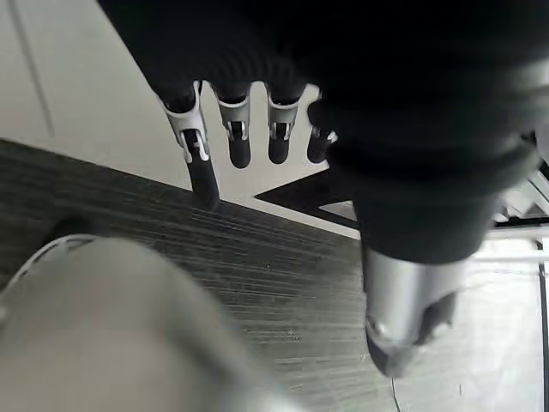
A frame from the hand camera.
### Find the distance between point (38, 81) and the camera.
around 10.2 inches

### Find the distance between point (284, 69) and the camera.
around 2.7 inches

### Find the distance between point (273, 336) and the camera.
around 33.2 inches

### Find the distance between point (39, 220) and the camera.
around 19.1 inches

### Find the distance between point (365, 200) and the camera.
around 2.5 inches

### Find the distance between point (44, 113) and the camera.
around 12.4 inches

